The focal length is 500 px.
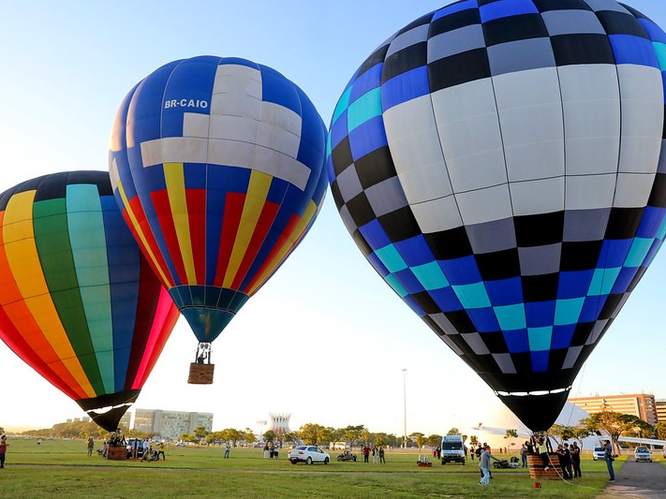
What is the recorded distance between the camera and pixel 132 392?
1700 centimetres

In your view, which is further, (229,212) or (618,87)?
(229,212)

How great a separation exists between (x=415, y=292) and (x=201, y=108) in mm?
8048

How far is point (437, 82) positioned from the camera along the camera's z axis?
10.3 metres

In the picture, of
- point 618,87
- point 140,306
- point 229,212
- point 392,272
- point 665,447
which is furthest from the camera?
point 665,447

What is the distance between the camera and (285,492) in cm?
991

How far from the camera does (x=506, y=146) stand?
9.48 metres

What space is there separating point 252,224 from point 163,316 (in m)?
5.60

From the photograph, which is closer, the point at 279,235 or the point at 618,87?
the point at 618,87

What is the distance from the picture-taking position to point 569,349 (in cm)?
969

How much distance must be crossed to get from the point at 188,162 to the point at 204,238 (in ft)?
7.03

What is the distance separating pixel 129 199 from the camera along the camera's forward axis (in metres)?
14.7

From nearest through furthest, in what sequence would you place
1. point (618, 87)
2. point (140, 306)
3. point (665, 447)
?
point (618, 87) < point (140, 306) < point (665, 447)

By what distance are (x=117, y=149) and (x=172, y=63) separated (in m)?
3.31

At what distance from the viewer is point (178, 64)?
51.3 feet

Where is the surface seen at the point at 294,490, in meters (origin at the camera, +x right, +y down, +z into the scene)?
(-0.80, 5.01, 10.48)

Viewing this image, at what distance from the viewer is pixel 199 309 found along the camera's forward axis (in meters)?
13.8

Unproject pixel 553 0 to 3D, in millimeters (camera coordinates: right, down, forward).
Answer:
(4591, -5197, 10499)

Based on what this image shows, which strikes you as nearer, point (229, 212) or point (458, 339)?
point (458, 339)

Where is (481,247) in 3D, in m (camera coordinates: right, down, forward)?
(2.88, -0.04, 9.73)

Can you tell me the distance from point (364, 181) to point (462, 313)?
3573 millimetres

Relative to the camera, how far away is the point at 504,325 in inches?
384

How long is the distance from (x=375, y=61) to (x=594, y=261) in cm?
659
